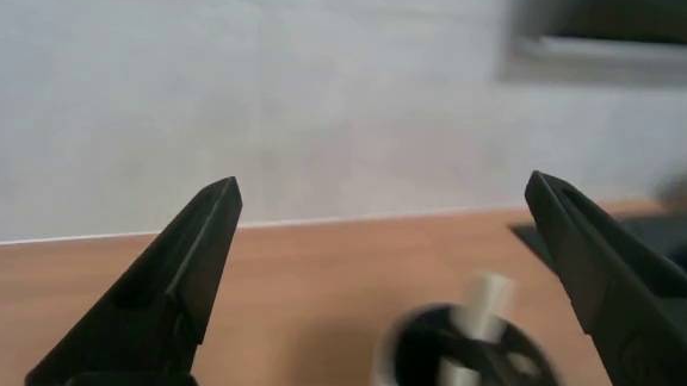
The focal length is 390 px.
Does pixel (319, 106) fall at a range of less than 150 cm from the camera?
(A) No (B) Yes
Answer:
B
What depth does the camera see pixel (618, 66) at?
(A) 175.1 cm (B) 776.2 cm (C) 83.2 cm (D) 368.7 cm
Answer:
C
Is it more than 40 cm from the camera to pixel (575, 50)?
(A) Yes (B) No
Answer:
A
i need the depth for pixel (465, 92)
(A) 77.2 cm (B) 43.8 cm
Answer:
A
how far between pixel (296, 173) and pixel (245, 294)
(A) 26.2 cm (B) 55.4 cm (C) 38.1 cm
Answer:
A
